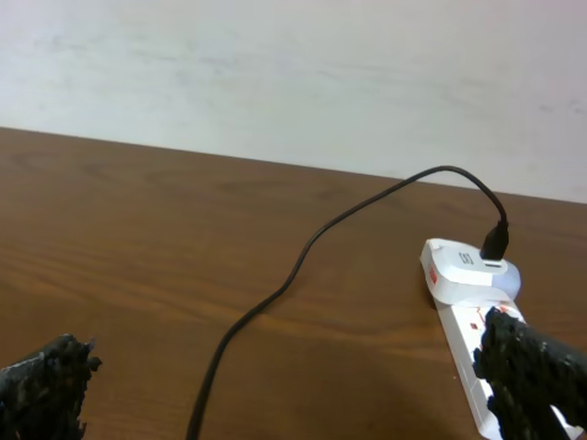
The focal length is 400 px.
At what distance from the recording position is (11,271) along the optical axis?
1.135 ft

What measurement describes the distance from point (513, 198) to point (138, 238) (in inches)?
20.36

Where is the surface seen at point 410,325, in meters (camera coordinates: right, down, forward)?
(0.100, 0.091, 0.347)

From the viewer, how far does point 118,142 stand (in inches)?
24.74

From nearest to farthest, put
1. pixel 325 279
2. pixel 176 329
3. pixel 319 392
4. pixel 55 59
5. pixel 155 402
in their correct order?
1. pixel 155 402
2. pixel 319 392
3. pixel 176 329
4. pixel 325 279
5. pixel 55 59

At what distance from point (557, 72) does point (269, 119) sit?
0.386 m

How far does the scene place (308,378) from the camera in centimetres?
28.9

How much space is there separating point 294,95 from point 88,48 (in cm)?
31.0

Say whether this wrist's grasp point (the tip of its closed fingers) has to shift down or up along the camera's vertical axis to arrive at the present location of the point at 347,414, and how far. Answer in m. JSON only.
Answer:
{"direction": "down", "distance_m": 0.096}

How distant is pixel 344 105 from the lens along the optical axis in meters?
0.572

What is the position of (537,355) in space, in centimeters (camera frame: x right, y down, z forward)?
(4.7, 2.6, 7.8)

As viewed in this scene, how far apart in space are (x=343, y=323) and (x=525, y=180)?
0.428 metres

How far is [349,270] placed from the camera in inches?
15.95

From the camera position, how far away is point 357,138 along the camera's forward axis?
23.37 inches

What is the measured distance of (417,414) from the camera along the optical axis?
27.4 centimetres

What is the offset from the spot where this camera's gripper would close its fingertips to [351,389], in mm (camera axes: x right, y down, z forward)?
(47, 86, 191)

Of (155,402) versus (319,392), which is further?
(319,392)

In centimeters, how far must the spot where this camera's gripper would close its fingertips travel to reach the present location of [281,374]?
20.9

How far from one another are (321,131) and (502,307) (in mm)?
355

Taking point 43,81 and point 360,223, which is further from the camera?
point 43,81

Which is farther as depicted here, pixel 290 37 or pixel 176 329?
pixel 290 37

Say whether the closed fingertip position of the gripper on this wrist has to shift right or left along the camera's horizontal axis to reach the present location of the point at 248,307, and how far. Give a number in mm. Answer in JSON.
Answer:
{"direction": "left", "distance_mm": 33}

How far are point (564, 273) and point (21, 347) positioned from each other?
517 mm

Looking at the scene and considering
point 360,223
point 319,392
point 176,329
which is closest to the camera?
point 319,392

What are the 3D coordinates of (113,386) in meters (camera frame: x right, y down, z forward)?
(-0.123, 0.114, 0.263)

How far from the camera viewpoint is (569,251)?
1.580ft

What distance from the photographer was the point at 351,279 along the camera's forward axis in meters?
0.394
